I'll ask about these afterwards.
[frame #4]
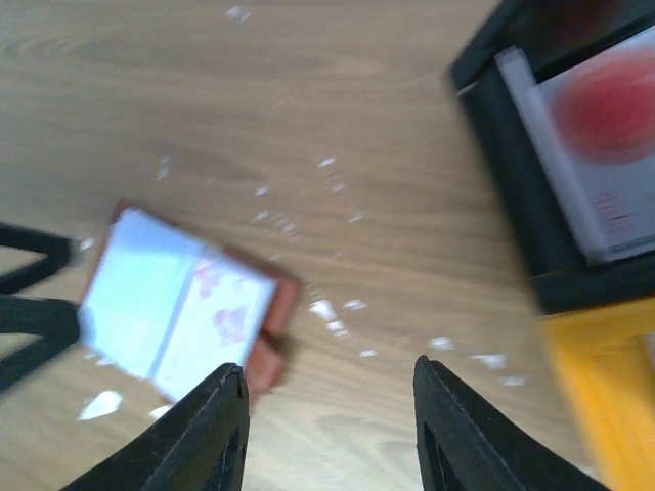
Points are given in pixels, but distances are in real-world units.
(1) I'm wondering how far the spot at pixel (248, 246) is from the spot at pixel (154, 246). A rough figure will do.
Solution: 7 cm
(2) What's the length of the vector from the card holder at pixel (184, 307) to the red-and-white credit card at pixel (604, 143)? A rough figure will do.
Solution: 24 cm
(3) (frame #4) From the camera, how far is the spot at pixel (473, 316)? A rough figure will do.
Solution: 20 cm
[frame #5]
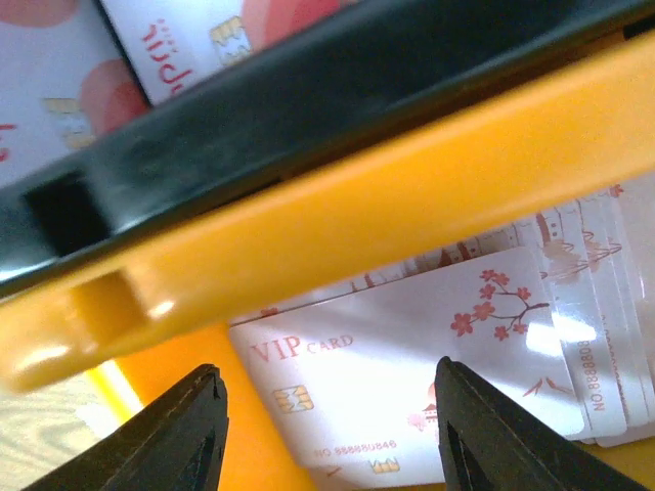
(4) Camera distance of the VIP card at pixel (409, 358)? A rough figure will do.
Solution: 11 cm
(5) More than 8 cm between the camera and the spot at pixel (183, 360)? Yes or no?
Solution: yes
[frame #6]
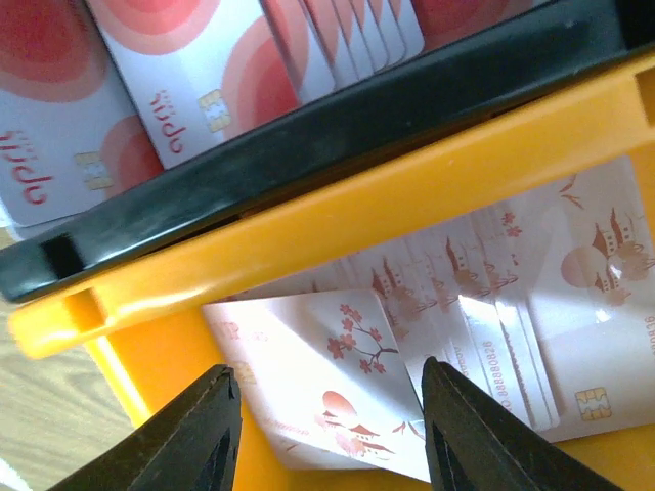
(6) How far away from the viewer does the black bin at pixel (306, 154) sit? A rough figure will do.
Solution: 6 cm
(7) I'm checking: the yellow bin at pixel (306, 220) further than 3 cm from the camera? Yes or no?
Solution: yes
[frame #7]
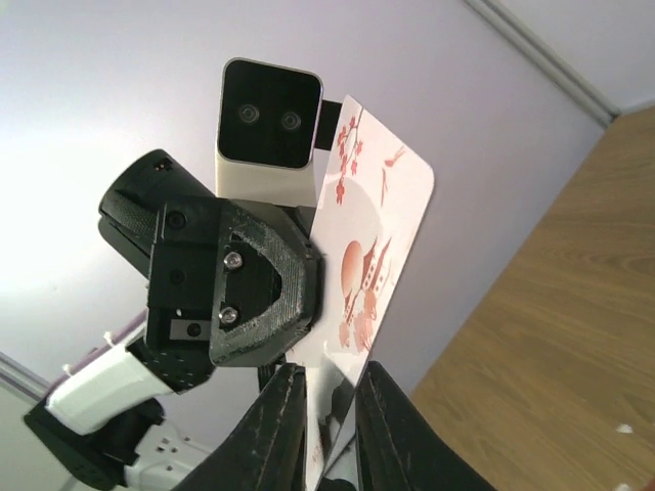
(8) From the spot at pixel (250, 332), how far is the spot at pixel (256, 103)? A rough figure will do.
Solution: 10 cm
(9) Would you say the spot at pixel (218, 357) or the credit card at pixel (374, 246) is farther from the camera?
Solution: the spot at pixel (218, 357)
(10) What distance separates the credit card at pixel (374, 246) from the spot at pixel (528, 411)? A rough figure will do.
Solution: 47 cm
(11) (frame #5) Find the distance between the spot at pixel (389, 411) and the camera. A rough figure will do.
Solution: 11 cm
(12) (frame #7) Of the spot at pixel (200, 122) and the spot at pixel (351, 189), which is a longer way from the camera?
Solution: the spot at pixel (200, 122)
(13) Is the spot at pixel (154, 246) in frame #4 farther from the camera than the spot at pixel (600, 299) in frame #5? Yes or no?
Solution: yes
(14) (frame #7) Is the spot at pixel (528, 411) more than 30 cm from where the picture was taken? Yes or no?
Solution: yes
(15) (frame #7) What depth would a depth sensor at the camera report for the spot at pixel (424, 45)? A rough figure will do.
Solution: 71 cm
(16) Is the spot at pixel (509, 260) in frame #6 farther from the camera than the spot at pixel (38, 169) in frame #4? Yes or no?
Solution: no
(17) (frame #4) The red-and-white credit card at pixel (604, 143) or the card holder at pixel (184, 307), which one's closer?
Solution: the red-and-white credit card
